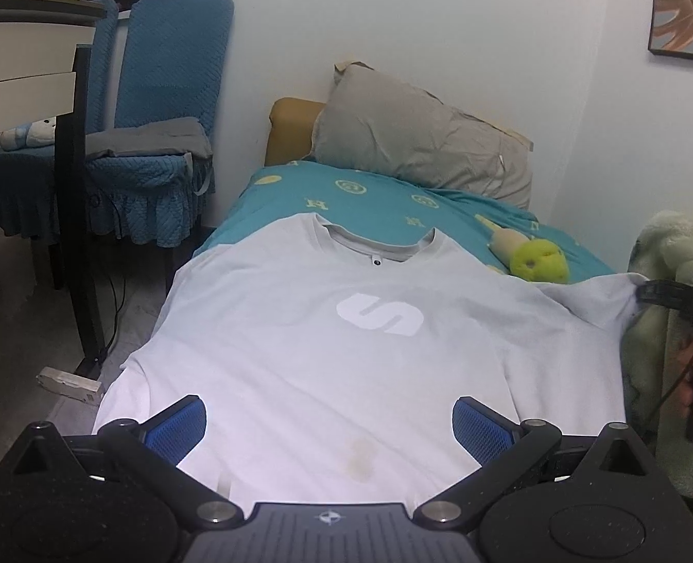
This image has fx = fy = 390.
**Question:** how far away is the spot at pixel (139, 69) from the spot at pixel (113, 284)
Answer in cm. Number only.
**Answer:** 70.3

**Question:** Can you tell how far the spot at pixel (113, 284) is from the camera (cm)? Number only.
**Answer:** 100.7

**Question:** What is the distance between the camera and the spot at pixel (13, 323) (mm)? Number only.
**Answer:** 772

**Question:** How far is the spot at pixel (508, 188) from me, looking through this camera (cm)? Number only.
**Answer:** 104.7

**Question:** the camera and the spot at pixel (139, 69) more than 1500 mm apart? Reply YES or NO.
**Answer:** NO

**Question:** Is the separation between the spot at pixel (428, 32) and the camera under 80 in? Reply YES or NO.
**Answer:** YES

